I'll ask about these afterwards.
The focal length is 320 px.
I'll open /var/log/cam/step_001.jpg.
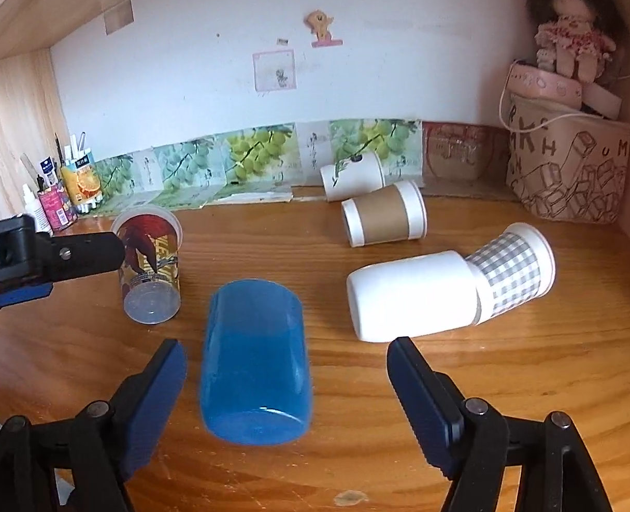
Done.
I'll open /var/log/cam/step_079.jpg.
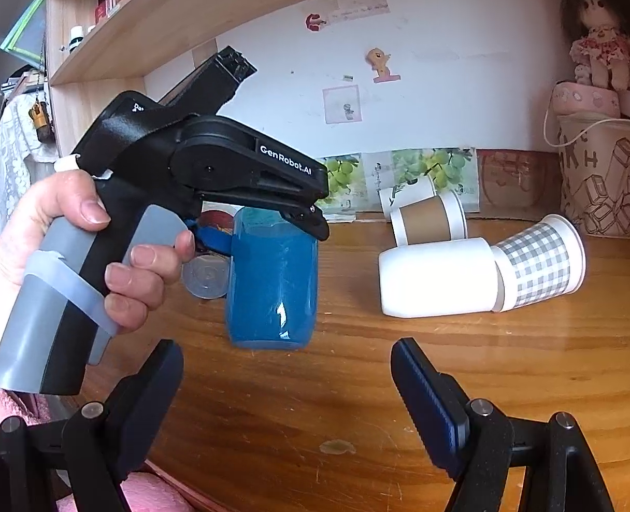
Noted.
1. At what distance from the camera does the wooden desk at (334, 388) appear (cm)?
19.0 cm
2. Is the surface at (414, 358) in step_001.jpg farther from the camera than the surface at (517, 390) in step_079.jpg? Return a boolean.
false
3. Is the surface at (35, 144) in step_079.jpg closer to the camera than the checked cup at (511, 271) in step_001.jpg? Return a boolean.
false
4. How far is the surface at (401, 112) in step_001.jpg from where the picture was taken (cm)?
47.2 cm
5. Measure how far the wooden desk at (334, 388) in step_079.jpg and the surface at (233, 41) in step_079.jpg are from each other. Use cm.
70.3 cm
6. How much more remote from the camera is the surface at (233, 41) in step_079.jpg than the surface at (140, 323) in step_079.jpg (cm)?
45.6 cm
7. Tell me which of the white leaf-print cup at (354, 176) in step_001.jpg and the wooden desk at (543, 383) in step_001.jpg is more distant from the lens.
the white leaf-print cup
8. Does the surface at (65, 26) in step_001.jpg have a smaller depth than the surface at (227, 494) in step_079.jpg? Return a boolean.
false
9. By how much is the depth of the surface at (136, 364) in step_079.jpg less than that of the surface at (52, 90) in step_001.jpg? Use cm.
25.5 cm
